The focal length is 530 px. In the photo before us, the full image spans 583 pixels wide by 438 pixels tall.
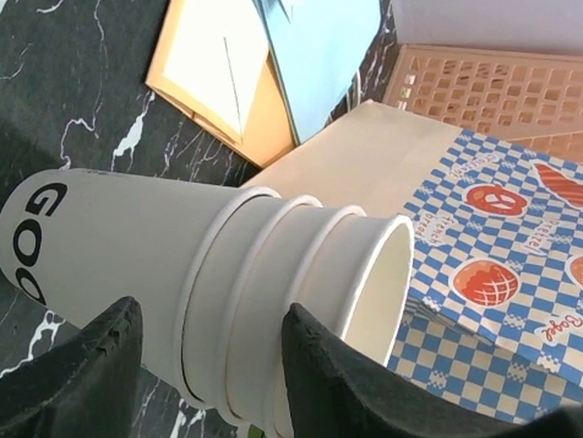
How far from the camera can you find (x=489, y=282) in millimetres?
375

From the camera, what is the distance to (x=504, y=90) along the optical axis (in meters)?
0.699

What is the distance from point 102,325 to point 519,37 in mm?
712

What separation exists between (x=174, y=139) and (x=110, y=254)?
0.524 feet

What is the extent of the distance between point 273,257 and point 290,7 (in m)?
0.251

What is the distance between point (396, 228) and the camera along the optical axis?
0.589 feet

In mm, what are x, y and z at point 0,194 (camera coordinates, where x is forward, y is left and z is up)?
(214, 126, 11)

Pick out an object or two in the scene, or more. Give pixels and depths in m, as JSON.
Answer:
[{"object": "cream sheet", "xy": [216, 41], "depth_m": 0.327}]

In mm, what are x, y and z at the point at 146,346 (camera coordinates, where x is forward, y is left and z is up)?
(169, 48, -42)

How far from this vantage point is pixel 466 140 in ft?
1.786

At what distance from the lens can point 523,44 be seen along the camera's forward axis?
706 millimetres

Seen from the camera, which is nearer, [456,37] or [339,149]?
[339,149]

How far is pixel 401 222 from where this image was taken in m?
0.172

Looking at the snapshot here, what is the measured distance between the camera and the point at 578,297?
363 millimetres

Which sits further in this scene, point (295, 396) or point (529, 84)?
point (529, 84)

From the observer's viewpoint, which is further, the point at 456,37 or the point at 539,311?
the point at 456,37

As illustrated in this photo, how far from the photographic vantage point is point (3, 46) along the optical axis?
201 millimetres

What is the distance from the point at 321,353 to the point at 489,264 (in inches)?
12.65
